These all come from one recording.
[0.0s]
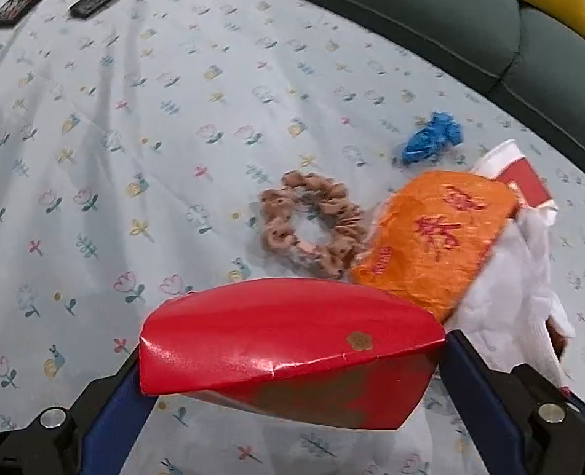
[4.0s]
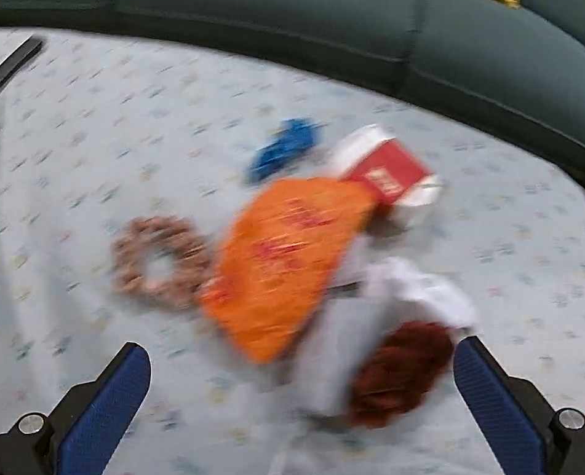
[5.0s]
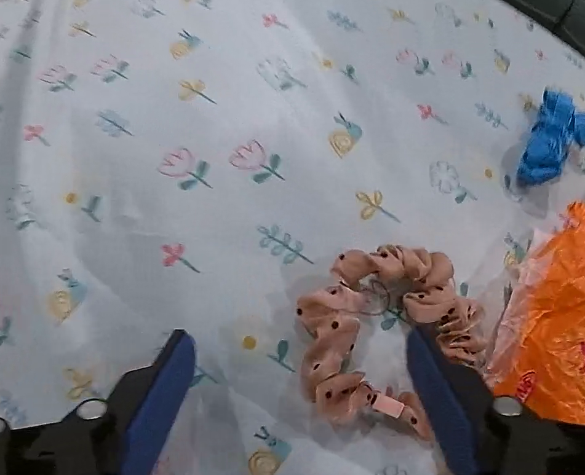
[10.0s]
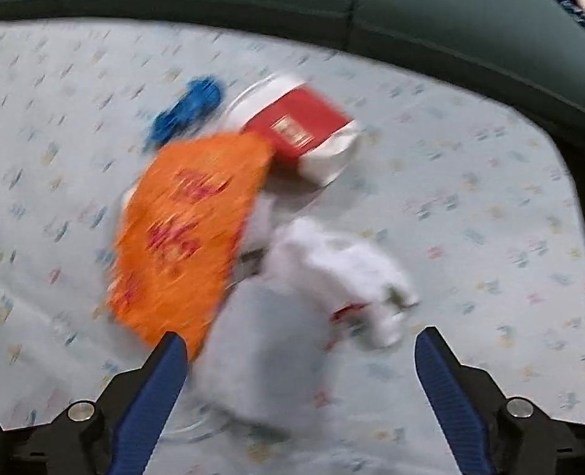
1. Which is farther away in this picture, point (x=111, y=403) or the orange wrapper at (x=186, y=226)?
The orange wrapper at (x=186, y=226)
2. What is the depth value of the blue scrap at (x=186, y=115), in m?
0.287 meters
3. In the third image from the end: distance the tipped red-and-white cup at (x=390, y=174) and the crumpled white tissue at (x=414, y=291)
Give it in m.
0.110 meters
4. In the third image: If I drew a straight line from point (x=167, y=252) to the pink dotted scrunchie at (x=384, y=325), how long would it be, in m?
0.090 meters
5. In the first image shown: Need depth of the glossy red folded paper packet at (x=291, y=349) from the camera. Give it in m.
0.100 meters
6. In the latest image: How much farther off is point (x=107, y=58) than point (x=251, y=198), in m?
0.106 meters
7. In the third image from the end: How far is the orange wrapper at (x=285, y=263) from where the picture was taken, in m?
0.243 meters
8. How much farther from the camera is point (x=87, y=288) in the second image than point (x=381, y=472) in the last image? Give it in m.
0.062 meters
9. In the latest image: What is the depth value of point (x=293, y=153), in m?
0.261 meters
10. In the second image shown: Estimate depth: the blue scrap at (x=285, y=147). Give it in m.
0.335 meters
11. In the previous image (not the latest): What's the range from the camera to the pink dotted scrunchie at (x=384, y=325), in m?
0.143 meters
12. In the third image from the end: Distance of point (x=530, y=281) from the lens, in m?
0.308 meters
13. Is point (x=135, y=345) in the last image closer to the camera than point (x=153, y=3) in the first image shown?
Yes
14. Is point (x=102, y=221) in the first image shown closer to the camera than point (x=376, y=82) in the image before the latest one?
No
